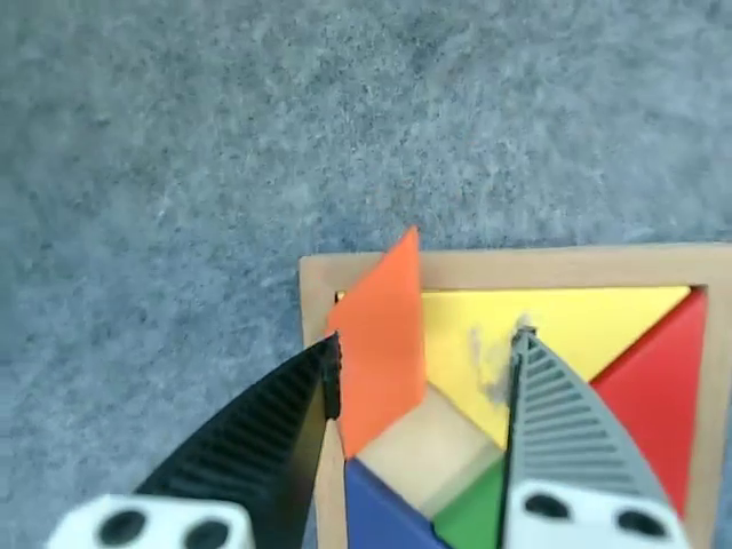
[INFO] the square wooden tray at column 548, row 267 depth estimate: 143 millimeters
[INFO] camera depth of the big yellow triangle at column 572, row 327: 145 millimeters
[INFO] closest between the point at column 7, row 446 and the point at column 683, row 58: the point at column 683, row 58
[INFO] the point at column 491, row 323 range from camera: 146 millimeters
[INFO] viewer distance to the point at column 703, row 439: 151 millimeters
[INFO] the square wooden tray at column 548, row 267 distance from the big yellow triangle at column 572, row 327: 19 millimeters
